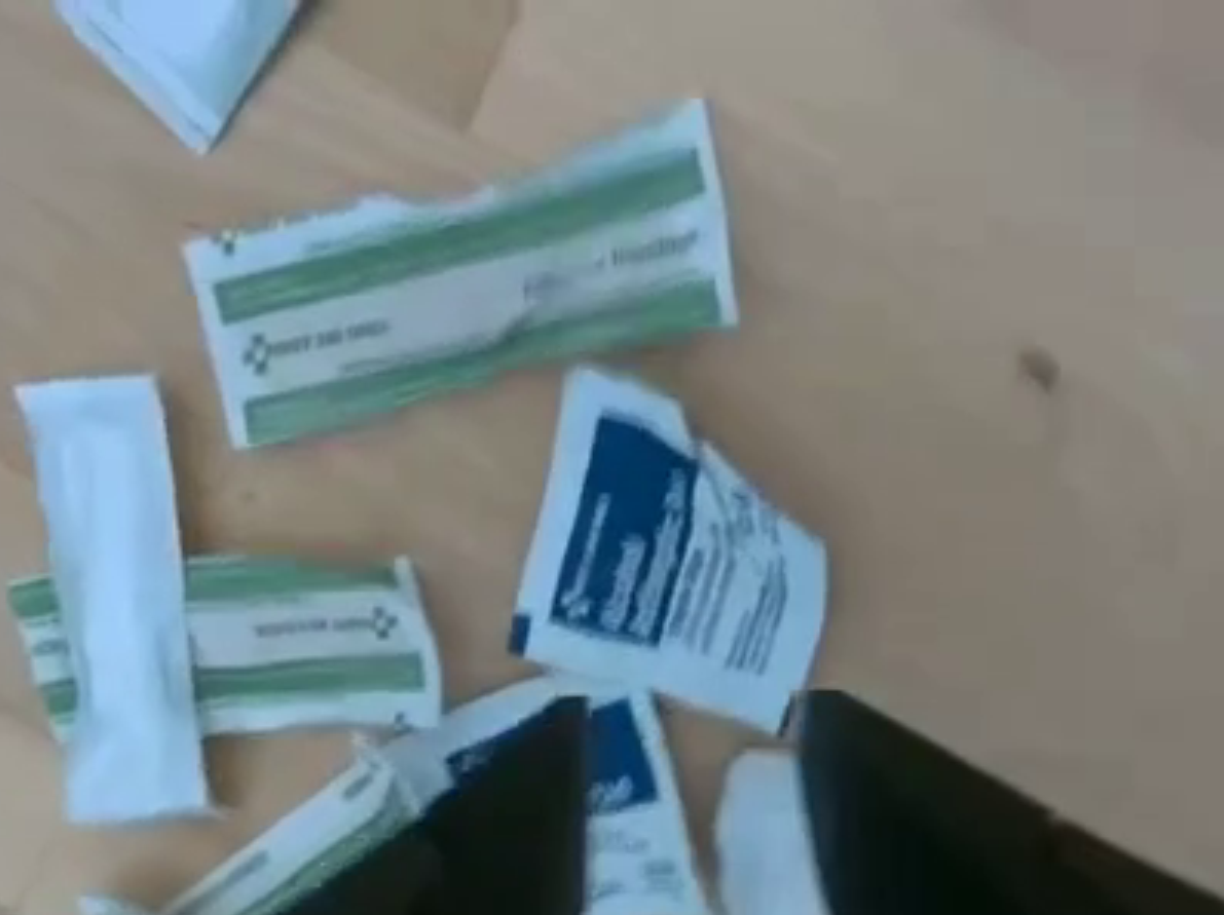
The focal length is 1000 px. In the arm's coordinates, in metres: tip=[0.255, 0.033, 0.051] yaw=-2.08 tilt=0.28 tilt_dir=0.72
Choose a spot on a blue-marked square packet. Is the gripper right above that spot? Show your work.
Blue-marked square packet: pixel (670, 586)
Going straight down, the gripper lands at: (758, 601)
Gap right in the picture ≈ -0.014 m
Gap up in the picture ≈ 0.001 m
Picture right, in the arm's axes = (cos(yaw), sin(yaw)) = (cos(-2.08), sin(-2.08)) = (-0.487, -0.873)
Picture up, in the arm's axes = (-sin(yaw), cos(yaw)) = (0.873, -0.487)
Move = gap right · picture right + gap up · picture up = -0.014 · (-0.487, -0.873) + 0.001 · (0.873, -0.487) = (0.008, 0.012) m
New position = tip + move = (0.255, 0.033) + (0.008, 0.012) = (0.263, 0.045) m
Length of the move = √(0.008² + 0.012²) = 0.014 m
Lined up (within 0.02 m)? 0.014 < 0.02, so yes
